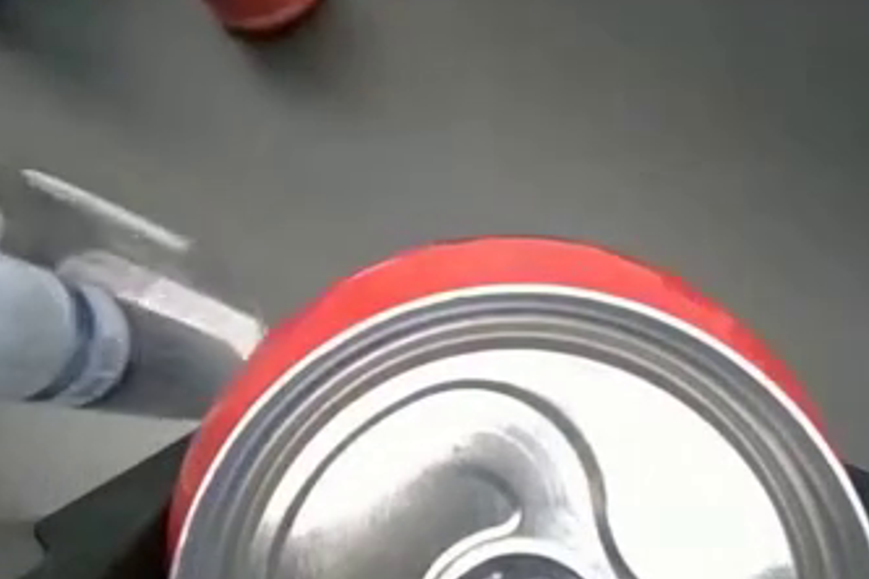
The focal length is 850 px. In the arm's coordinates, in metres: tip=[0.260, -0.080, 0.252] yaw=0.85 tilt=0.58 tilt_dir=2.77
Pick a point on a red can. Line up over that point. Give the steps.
Red can: pixel (520, 522)
Where the gripper would land: (493, 455)
Gap right in the picture ≈ 0.007 m
Gap up in the picture ≈ -0.006 m
Picture right, in the arm's axes = (cos(yaw), sin(yaw)) = (cos(0.85), sin(0.85)) = (0.660, 0.751)
Picture up, in the arm's axes = (-sin(yaw), cos(yaw)) = (-0.751, 0.660)
Move = gap right × picture right + gap up × picture up = 0.007 × (0.660, 0.751) + (-0.006) × (-0.751, 0.660) = (0.009, 0.001) m
Target = tip + move = (0.260, -0.080) + (0.009, 0.001) = (0.269, -0.079) m
Length of the move = √(0.009² + 0.001²) = 0.009 m
Lined up before moving (within 0.02 m)? 0.009 < 0.02, so yes
